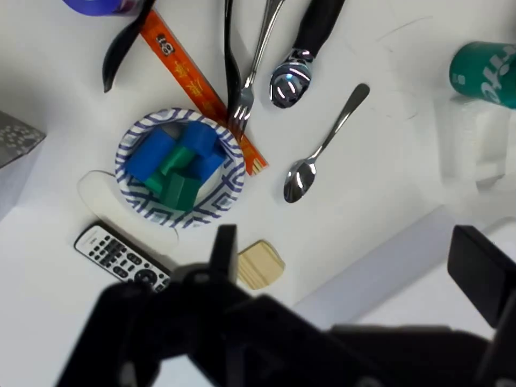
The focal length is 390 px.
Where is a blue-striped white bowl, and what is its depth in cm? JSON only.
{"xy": [219, 200], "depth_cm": 50.0}
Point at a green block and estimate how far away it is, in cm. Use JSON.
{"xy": [180, 190], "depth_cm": 45.3}
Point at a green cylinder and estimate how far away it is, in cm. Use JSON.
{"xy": [495, 76], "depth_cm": 42.5}
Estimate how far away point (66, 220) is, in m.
0.51
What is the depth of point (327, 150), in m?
0.52
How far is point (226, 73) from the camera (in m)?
0.46
